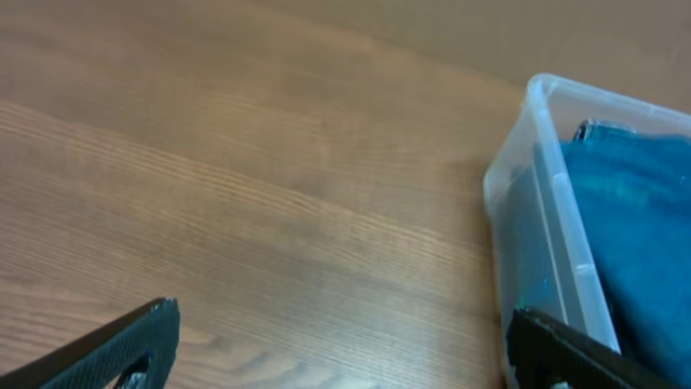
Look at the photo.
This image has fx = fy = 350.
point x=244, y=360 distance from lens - 27.4 cm
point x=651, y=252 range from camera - 25.8 cm
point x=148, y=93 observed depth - 42.8 cm
